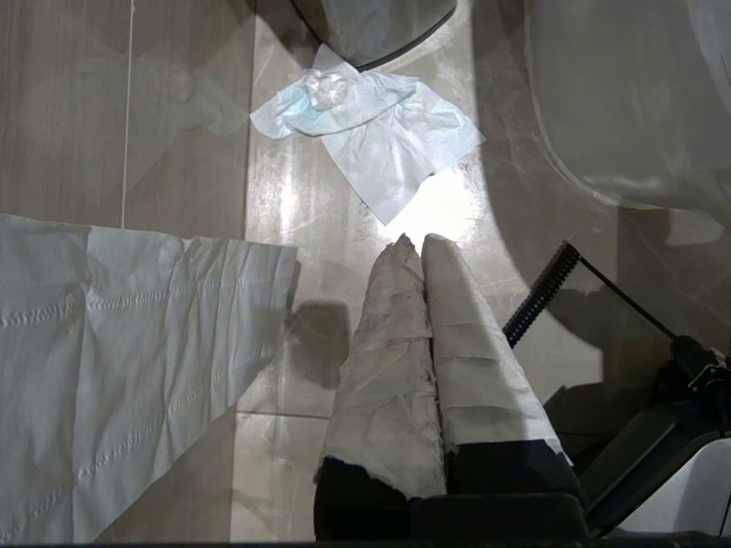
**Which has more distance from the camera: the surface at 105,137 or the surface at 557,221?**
Seen from the camera, of the surface at 557,221 and the surface at 105,137 the further one is the surface at 557,221.

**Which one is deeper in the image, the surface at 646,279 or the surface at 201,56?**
Comparing the surface at 646,279 and the surface at 201,56, the more distant object is the surface at 646,279.

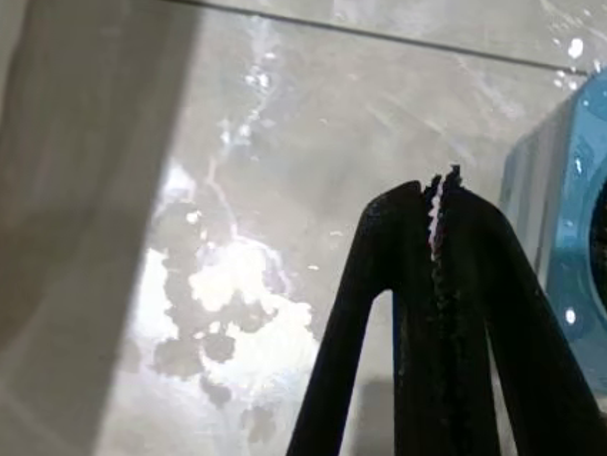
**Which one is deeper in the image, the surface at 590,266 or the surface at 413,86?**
Comparing the surface at 590,266 and the surface at 413,86, the more distant object is the surface at 413,86.

